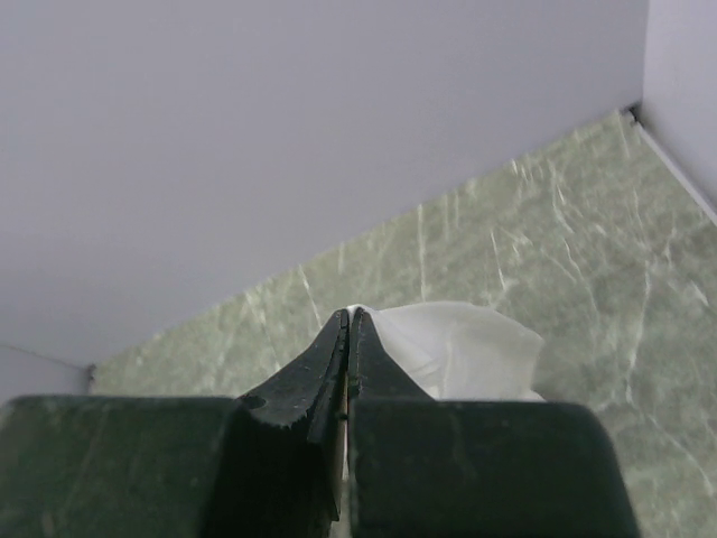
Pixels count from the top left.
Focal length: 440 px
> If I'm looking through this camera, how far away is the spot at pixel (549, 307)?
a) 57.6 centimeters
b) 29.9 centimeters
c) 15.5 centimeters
a)
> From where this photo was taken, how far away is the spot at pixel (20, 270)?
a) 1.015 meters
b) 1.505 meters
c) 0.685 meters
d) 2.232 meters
c)
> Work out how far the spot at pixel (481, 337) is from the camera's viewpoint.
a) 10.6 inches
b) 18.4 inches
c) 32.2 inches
c)
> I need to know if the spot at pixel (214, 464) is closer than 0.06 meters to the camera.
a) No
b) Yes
b)
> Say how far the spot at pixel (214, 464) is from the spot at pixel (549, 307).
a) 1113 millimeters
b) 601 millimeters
b)
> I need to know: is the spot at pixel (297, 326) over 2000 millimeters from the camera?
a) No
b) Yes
a)
